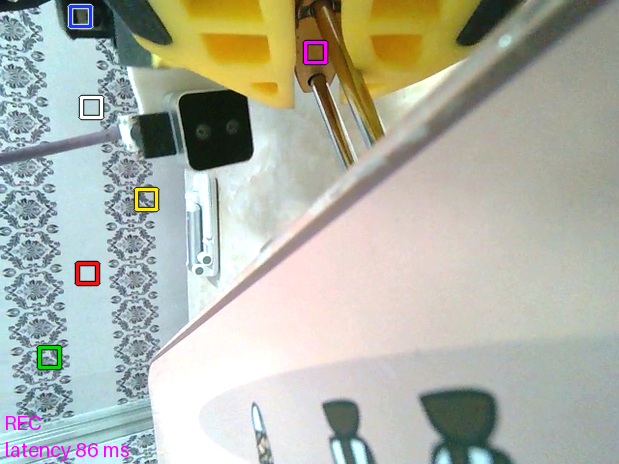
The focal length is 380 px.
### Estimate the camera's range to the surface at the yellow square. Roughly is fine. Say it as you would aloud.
Sixty centimetres.

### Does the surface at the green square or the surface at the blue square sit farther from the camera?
The surface at the green square.

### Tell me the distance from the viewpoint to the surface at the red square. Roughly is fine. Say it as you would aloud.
Fifty-eight centimetres.

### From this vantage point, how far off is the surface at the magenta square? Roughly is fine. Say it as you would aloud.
Seven centimetres.

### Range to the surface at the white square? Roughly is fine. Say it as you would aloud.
Fifty-five centimetres.

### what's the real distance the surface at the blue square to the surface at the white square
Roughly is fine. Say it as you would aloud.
Forty-seven centimetres.

